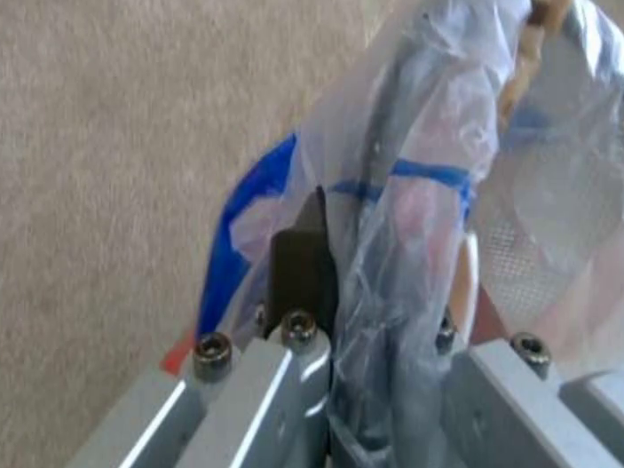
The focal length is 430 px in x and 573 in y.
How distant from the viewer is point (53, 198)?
383 millimetres

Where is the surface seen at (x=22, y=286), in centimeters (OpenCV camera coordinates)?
(-24.4, 3.3, 35.8)

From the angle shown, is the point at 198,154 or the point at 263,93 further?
the point at 263,93

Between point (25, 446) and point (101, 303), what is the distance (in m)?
0.101

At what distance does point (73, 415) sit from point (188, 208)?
17.9 cm

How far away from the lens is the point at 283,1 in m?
0.581

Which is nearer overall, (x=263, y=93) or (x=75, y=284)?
(x=75, y=284)

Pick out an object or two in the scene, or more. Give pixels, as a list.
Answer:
- liner (416, 173)

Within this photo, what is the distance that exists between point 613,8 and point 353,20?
1087 millimetres

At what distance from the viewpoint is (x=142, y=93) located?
447mm

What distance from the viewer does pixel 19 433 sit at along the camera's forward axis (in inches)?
13.33

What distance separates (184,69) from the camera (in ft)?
1.570

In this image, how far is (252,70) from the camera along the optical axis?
531mm

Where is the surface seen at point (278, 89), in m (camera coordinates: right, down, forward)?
(-0.042, -0.138, 0.548)

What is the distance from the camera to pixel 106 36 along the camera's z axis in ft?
1.432

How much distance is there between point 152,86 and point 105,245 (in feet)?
0.457

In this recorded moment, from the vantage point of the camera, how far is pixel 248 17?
542 millimetres
